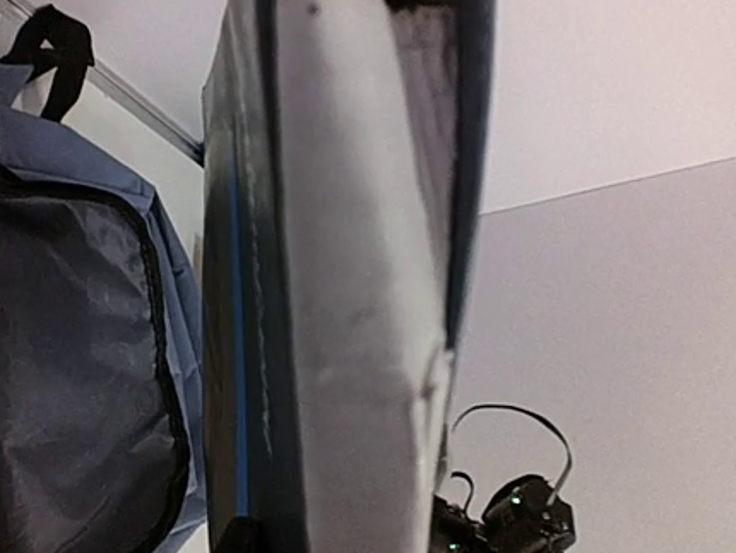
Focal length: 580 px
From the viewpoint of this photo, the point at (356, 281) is 4.5 cm away.
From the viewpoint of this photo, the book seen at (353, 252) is 4.5 cm away.
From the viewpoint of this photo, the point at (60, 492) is 31.1 cm away.
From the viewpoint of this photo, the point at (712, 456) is 83.6 cm away.
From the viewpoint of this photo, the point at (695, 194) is 95.3 cm away.
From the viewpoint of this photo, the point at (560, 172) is 93.8 cm away.
